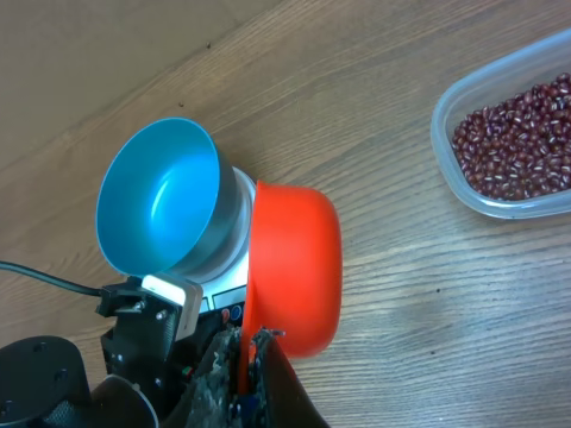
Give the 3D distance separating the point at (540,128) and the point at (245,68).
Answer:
352 millimetres
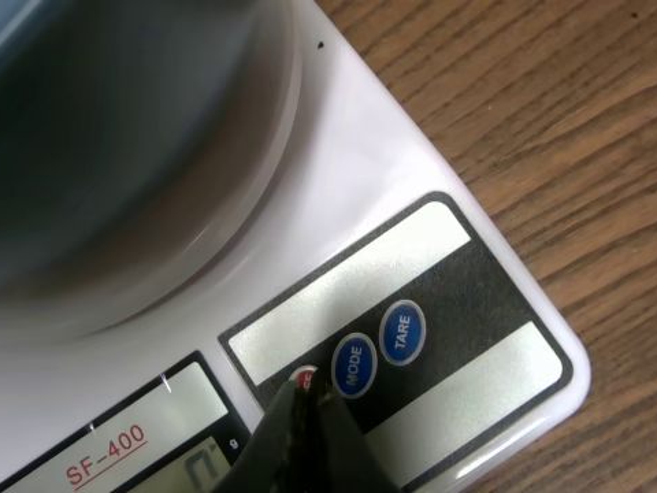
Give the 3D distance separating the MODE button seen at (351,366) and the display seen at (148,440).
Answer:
54 millimetres
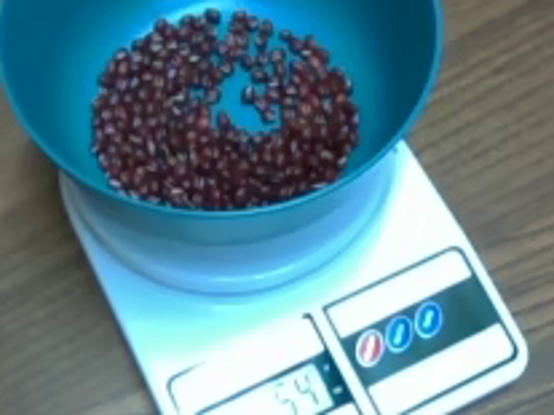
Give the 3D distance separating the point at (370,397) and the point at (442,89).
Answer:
172 millimetres
